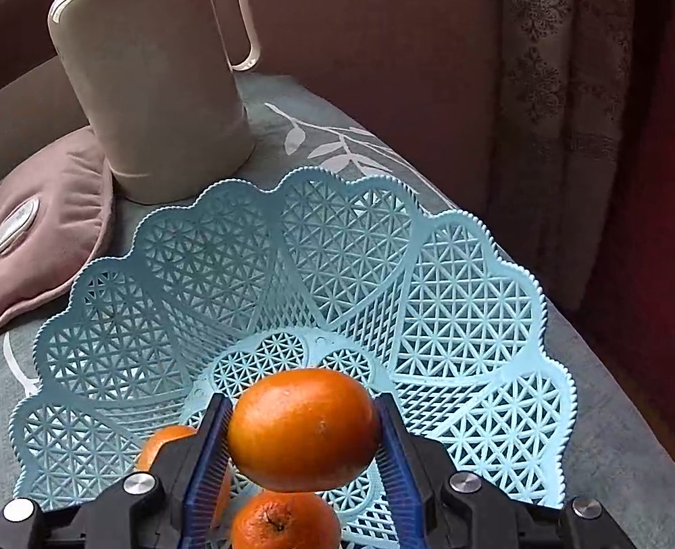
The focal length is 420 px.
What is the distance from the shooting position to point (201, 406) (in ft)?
0.60

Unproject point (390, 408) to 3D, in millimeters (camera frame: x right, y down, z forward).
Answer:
(15, 36, 108)

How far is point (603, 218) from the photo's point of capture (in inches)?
30.28

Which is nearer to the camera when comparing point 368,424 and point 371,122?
point 368,424

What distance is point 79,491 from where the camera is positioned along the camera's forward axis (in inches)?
4.99

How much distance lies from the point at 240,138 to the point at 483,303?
0.23 metres

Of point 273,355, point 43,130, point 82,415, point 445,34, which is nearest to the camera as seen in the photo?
point 82,415

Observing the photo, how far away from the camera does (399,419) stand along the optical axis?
10.3cm

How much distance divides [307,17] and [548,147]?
0.50 m

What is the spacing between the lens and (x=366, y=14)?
54.2cm

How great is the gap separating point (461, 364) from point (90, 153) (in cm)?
33.2

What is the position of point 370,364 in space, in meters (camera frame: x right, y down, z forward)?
(0.016, 0.042, 0.191)

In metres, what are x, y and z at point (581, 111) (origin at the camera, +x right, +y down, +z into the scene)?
(0.461, -0.308, 0.639)

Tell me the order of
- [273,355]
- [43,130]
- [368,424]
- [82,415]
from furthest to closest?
[43,130], [273,355], [82,415], [368,424]

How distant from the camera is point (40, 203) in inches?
9.89

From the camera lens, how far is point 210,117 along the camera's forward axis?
28.0 cm

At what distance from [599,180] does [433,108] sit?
37.4cm

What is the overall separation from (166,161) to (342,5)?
0.41m

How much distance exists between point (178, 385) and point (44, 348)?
70 millimetres

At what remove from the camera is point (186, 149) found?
0.28m

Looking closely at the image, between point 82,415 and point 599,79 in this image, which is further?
point 599,79

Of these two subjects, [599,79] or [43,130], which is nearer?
[43,130]

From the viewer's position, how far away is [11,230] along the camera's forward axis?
24.3 cm
